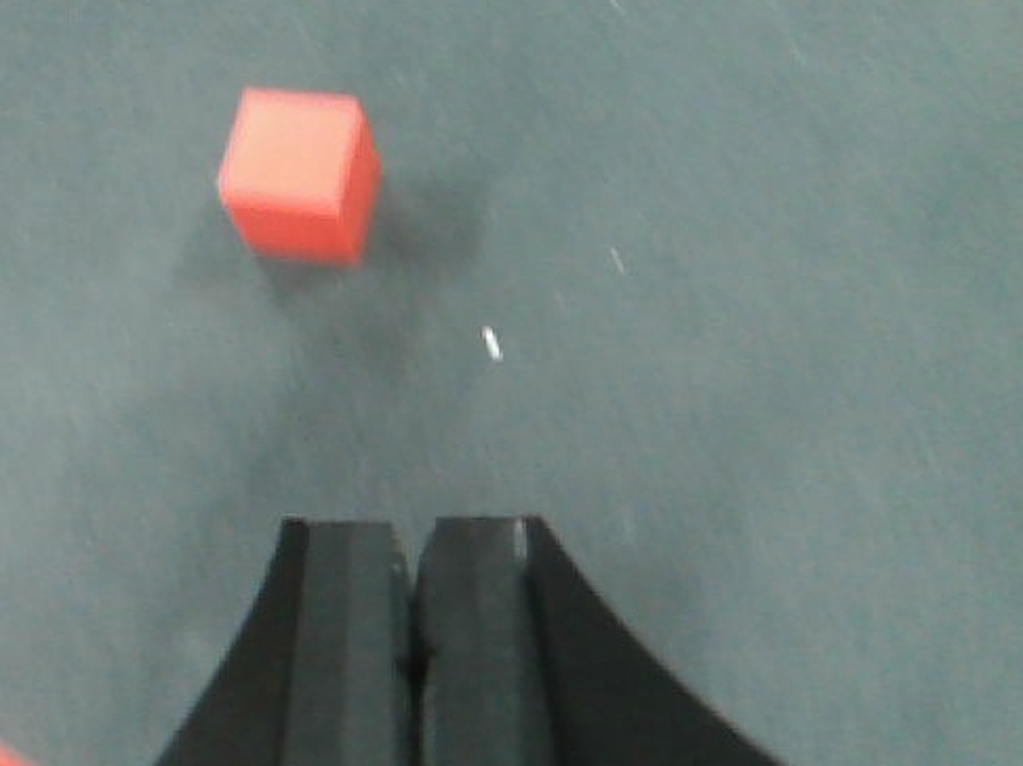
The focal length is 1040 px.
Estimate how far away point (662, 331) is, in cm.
29.1
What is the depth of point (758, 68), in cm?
32.5
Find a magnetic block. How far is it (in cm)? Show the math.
Location: (302, 173)
Opposite edges: (291, 257), (308, 94)
Apparent size = √((308 − 291)² + (257 − 94)²) = 164 px
Physical size ≈ 4.8 cm
Depth = focal length × physical size ÷ apparent size = 1040 × 4.8 ÷ 164 = 30.4 cm
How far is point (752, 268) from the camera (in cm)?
29.6
